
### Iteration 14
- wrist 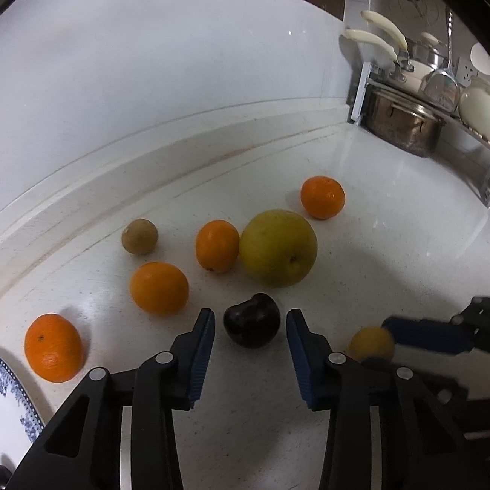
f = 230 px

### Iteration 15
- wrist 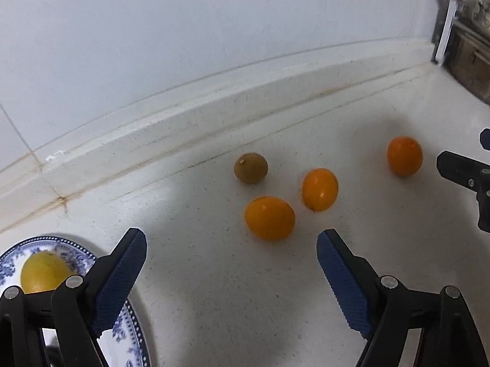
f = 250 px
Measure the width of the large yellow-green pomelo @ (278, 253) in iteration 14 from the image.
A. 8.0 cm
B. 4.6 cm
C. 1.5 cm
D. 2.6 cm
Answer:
B
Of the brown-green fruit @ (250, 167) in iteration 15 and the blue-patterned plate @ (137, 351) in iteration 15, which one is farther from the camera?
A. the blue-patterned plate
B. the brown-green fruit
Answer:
B
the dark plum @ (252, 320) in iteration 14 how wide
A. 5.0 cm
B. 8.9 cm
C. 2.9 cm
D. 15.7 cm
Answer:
C
